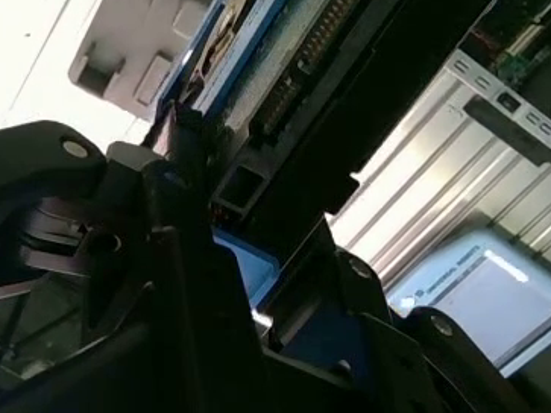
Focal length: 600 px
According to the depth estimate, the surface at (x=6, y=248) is 4.0 inches from the camera.
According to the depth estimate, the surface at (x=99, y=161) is 4.4 inches from the camera.
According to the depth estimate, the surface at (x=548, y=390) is 85.6 inches from the camera.
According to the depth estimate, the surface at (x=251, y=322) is 3.6 inches from the camera.
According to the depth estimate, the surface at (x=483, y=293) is 30.1 inches from the camera.
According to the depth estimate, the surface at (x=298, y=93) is 5.0 inches from the camera.
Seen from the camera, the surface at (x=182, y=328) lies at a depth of 3.2 inches.
